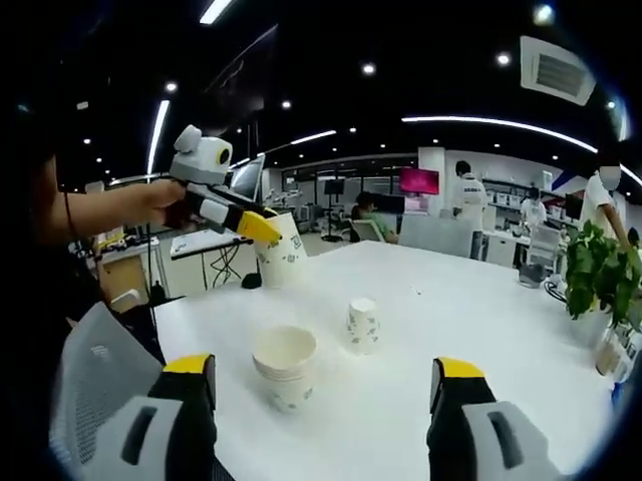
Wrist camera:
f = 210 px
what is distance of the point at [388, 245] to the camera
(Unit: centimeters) 121.7 cm
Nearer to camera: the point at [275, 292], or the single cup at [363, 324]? the single cup at [363, 324]
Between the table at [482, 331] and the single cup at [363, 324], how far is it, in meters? 0.299 m
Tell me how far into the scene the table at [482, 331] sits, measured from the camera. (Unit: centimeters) 35.6 cm
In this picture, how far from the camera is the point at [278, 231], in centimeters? 23.3 cm
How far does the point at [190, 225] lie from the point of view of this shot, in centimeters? 26.6 cm
